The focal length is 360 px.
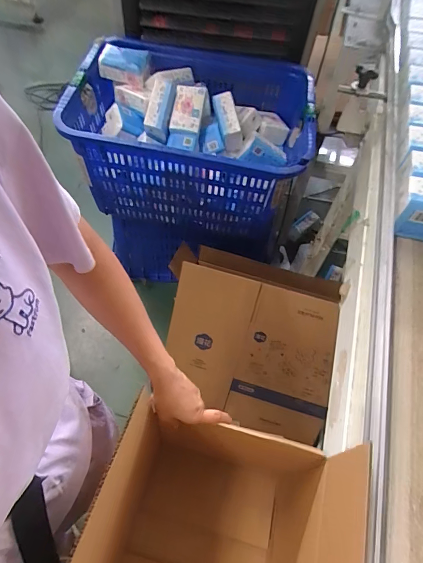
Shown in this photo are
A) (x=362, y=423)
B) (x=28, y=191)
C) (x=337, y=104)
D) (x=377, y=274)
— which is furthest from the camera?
(x=337, y=104)

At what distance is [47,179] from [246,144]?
2.905 ft

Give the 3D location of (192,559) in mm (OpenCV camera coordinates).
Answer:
(-36, 514, 615)

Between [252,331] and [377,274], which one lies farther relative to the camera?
[252,331]

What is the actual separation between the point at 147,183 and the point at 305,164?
1.499ft

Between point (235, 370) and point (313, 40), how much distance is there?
1.184 metres

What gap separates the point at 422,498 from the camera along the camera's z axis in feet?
1.444

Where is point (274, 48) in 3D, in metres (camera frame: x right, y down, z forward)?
(0.184, -0.685, 1.131)

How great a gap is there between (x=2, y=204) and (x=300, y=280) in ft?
3.604

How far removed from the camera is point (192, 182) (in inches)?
41.61

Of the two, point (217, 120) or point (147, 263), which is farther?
point (147, 263)

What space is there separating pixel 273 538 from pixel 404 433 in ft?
1.178

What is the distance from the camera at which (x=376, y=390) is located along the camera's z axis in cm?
50.9

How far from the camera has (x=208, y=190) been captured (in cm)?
107.7

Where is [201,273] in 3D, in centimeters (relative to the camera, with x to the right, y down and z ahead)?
(-3.2, -1.9, 109.1)

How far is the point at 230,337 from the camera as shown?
3.819 feet

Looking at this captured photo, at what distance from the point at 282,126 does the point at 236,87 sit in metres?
0.187

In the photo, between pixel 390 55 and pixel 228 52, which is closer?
pixel 390 55

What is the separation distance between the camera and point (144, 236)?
1329 millimetres

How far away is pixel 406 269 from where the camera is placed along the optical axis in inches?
23.88

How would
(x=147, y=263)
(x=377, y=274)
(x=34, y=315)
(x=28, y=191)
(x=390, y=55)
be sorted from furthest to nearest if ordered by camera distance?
(x=147, y=263)
(x=390, y=55)
(x=377, y=274)
(x=28, y=191)
(x=34, y=315)

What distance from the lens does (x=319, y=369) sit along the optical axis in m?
1.137

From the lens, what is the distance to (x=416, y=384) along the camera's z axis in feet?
1.703
